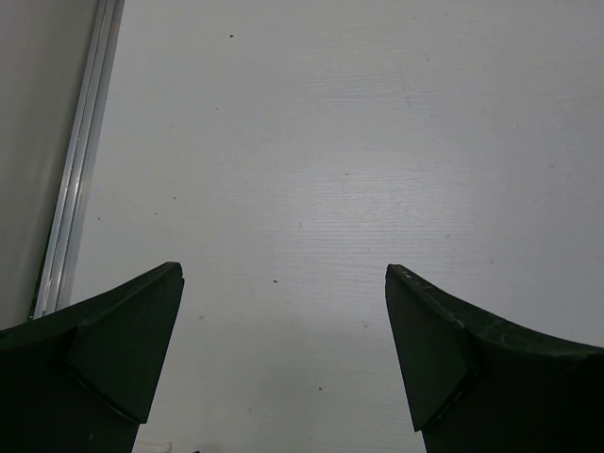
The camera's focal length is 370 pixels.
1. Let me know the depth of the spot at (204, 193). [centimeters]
It's 42.1 cm away.
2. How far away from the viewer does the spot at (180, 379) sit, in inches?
Looks like 14.9 in.
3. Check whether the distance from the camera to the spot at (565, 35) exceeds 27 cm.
Yes.
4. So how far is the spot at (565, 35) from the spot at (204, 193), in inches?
Somewhere around 17.4 in.
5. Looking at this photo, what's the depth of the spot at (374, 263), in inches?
I'd say 15.0 in.
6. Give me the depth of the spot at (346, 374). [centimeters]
It's 36.0 cm away.
